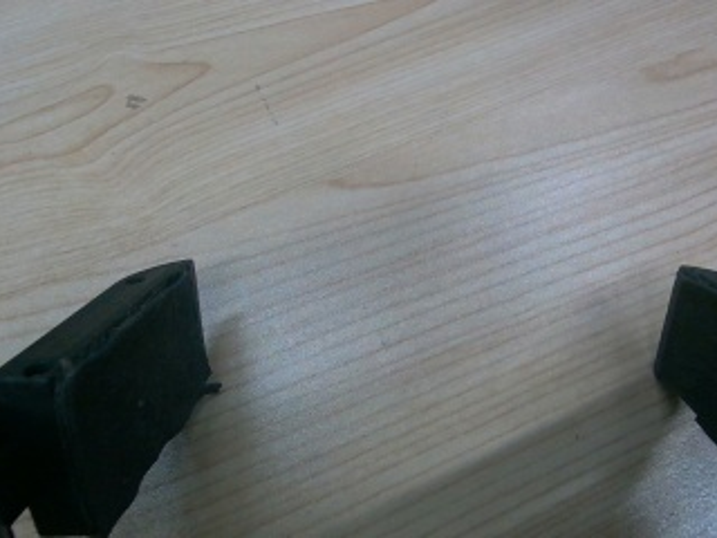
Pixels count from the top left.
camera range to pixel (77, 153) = 152 millimetres
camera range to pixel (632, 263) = 131 millimetres
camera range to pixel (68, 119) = 157 millimetres
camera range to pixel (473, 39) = 163 millimetres
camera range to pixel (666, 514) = 109 millimetres
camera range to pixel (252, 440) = 119 millimetres
